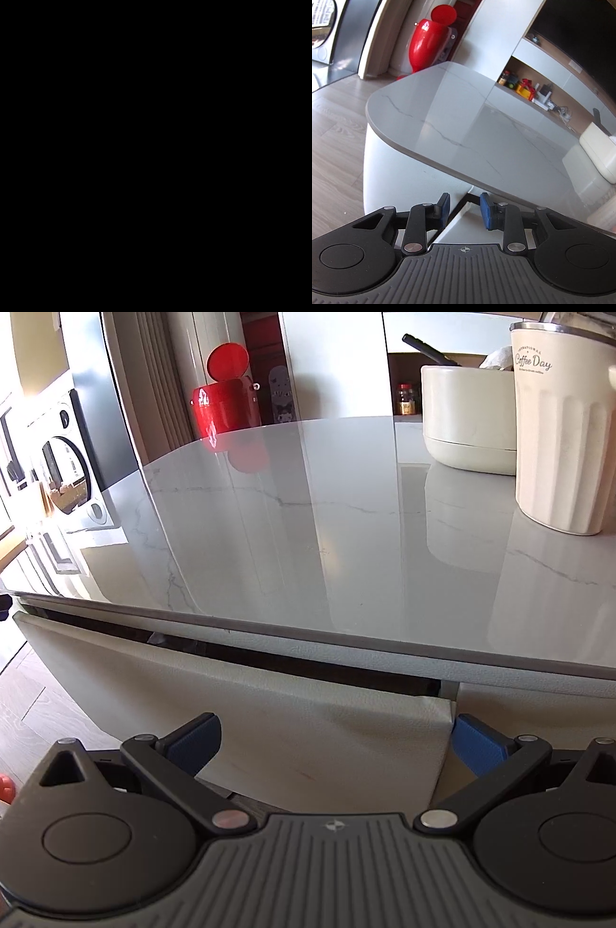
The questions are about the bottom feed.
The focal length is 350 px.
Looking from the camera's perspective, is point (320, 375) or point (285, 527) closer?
point (285, 527)

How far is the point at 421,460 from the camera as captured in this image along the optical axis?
0.967 feet

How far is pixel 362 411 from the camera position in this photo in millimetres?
1327

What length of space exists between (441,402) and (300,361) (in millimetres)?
1403

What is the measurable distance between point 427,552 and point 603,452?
138mm

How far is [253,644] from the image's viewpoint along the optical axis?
0.14m

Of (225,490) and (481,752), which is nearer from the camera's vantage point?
(481,752)

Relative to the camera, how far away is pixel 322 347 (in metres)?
1.19

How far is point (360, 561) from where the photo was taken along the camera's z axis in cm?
16.4

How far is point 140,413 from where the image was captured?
3.939ft

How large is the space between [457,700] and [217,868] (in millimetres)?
106

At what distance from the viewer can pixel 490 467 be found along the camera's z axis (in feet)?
0.86

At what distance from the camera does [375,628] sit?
128 millimetres

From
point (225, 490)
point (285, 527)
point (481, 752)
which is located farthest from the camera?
point (225, 490)

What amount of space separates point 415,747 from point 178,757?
8.8 cm

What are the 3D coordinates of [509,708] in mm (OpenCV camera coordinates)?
(77, 33, 116)

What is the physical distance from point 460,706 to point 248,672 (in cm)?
8.6

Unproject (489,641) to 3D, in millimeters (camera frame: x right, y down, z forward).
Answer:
(64, 7, 113)

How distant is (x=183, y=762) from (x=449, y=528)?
0.561 ft

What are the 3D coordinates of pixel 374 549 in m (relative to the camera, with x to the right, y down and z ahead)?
(0.033, -0.036, 0.172)

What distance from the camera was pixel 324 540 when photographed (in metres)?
0.19

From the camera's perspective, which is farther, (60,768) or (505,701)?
(505,701)

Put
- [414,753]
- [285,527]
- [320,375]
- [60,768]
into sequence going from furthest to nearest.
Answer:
[320,375] > [285,527] > [414,753] > [60,768]
